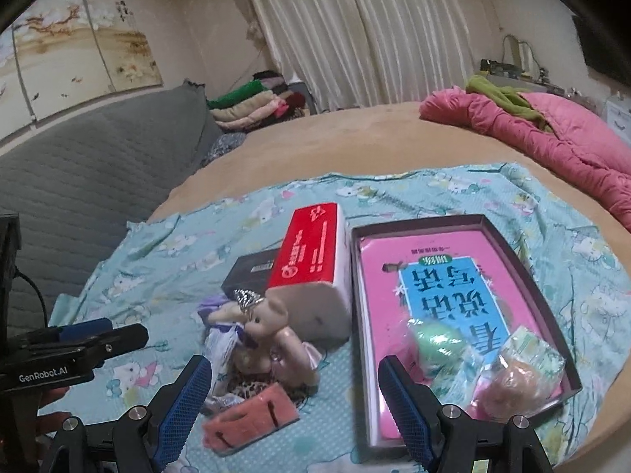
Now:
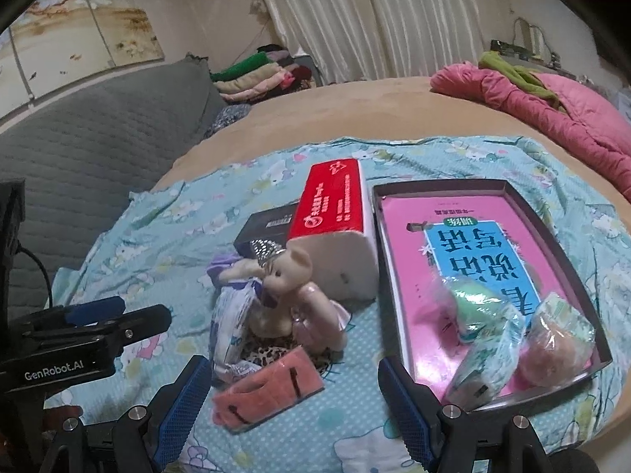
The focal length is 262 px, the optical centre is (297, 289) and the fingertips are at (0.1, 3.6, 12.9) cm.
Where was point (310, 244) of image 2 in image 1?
[286, 294]
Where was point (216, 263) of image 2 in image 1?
[205, 305]
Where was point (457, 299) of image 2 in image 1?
[419, 341]
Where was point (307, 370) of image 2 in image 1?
[283, 403]
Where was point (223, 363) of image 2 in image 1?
[211, 395]
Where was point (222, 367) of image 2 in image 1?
[210, 399]
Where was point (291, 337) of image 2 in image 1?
[271, 374]
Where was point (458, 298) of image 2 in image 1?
[420, 340]
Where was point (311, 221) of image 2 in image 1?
[288, 271]
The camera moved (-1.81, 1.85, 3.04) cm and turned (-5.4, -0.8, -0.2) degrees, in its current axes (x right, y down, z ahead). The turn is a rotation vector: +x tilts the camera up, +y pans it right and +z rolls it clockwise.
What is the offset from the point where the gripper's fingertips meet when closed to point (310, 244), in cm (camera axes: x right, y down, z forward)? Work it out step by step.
Same point in image 1: (286, 294)
Lens distortion: small
With the camera's turn undone = (286, 294) rotated by (5.4, 0.8, 0.2) degrees = (290, 269)
Parallax in y = 269 − 244 = 25 px
Pixels from centre = 269 − 289 = -20 px
Depth = (focal length × move down − pixels from centre × move ahead) / parallax = (262 × 1.85 − (-20) × 3.04) / 25 = (484.7 − (-60.8)) / 25 = 545.5 / 25 = 21.8 cm
Right of the camera = (x − centre x) × depth / focal length = (310 − 297) × 21.8 / 262 = 1.1 cm
Down from the camera = (y − centre y) × depth / focal length = (244 − 289) × 21.8 / 262 = -3.7 cm
From the fingertips = (right, down, depth) − fingertips = (1.1, -3.7, 21.8) − (0.1, 3.6, 12.9) = (1.0, -7.3, 8.9) cm
Between the fingers? no
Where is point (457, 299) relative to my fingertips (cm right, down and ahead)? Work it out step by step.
Same point in image 1: (419, 341)
Lens distortion: too large to triangulate
Depth ≈ 18.6 cm
Right of the camera ≈ 13.1 cm
Down from the camera ≈ 0.8 cm
From the fingertips = (right, down, depth) − fingertips = (13.1, 0.8, 18.6) − (0.1, 3.6, 12.9) = (13.0, -2.8, 5.7) cm
Between the fingers? no
